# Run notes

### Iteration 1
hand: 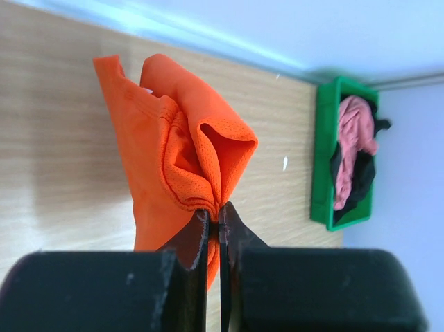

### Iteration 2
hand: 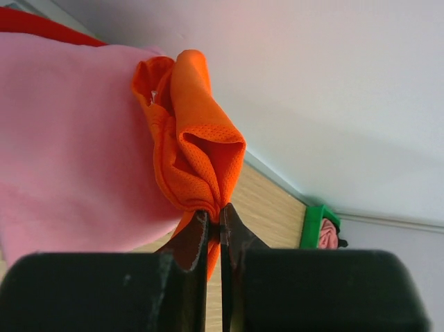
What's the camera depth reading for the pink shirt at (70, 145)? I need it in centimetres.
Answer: 22.1
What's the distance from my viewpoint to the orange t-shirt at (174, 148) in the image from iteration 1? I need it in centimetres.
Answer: 14.4
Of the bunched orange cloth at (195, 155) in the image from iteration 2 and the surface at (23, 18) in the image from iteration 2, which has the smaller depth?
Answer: bunched orange cloth at (195, 155) in the image from iteration 2
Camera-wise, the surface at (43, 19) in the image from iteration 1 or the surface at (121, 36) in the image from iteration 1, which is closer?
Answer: surface at (43, 19) in the image from iteration 1
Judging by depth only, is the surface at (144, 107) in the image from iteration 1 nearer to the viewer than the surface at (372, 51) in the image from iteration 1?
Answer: yes
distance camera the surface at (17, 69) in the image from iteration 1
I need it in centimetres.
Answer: 29.1
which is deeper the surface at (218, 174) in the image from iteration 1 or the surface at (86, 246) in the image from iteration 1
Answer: surface at (86, 246) in the image from iteration 1
